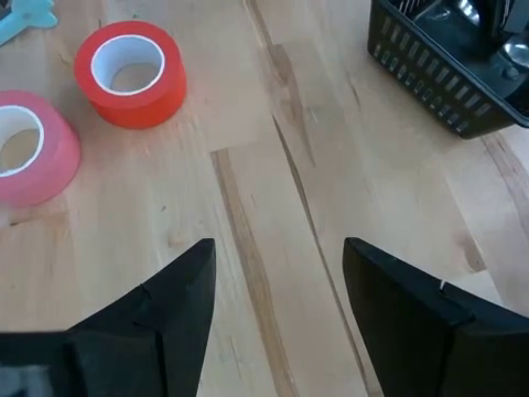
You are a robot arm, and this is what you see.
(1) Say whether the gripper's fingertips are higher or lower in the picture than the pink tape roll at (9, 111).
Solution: Lower.
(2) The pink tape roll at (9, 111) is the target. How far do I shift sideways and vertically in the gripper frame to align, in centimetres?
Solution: Left: 14.8 cm and up: 3.1 cm.
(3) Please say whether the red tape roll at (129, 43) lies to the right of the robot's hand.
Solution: No.
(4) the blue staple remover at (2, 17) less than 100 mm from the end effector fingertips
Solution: No.
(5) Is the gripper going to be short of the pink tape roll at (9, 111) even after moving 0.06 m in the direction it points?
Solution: Yes.
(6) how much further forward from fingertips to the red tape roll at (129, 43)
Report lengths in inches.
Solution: ~5.5 in.
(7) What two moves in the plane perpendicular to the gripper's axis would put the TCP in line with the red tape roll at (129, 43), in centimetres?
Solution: Left: 8.6 cm and up: 6.7 cm.
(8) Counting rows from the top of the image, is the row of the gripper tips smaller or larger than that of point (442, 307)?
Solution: Smaller.
